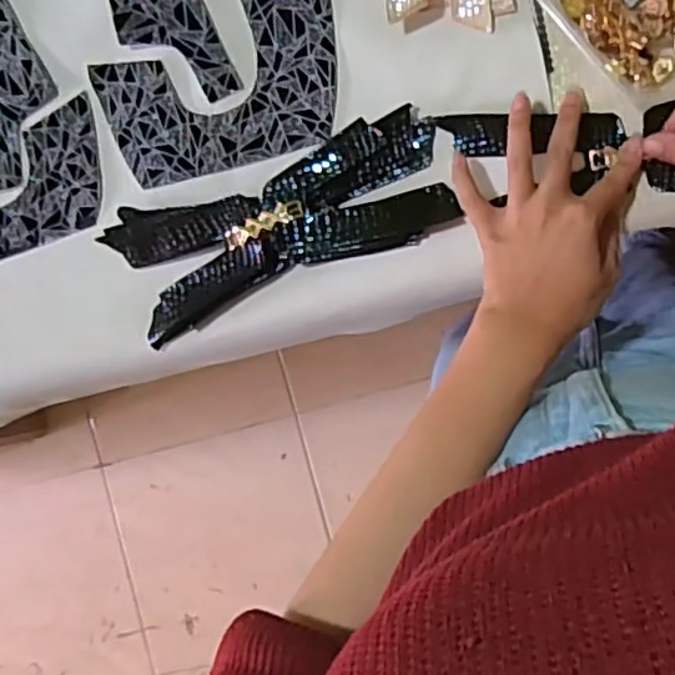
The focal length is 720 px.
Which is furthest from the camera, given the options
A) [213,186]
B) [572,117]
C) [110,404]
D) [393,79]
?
[110,404]

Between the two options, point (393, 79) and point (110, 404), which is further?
point (110, 404)

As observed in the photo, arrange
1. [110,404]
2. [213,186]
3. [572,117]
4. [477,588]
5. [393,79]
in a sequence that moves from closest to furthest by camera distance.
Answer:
[477,588]
[572,117]
[393,79]
[213,186]
[110,404]

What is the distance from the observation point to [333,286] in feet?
1.670

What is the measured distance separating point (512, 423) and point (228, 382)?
990mm

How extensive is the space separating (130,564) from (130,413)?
27.9 centimetres

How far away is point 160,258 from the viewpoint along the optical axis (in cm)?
53.3

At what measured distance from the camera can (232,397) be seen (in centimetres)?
134.3

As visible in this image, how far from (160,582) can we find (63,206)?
1038 millimetres

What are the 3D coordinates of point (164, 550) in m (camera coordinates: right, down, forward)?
(-0.308, 0.382, 1.435)

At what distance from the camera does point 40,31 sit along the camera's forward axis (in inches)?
21.04

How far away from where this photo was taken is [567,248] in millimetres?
399

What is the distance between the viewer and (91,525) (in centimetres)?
145.5

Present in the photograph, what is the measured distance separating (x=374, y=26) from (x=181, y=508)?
1121 mm

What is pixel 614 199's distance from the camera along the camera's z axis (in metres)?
0.412

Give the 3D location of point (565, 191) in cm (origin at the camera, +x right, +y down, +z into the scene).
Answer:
(13.8, -8.9, 41.1)

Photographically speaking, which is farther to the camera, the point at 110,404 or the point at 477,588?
the point at 110,404

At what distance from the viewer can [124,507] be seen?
1.438 meters

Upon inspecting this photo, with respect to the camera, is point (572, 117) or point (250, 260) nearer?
point (572, 117)

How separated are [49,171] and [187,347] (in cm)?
17.0

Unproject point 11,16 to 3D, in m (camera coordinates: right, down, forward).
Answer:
(-0.237, -0.239, 0.539)

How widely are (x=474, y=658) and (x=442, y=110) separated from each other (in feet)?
1.194

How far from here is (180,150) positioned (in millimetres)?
523
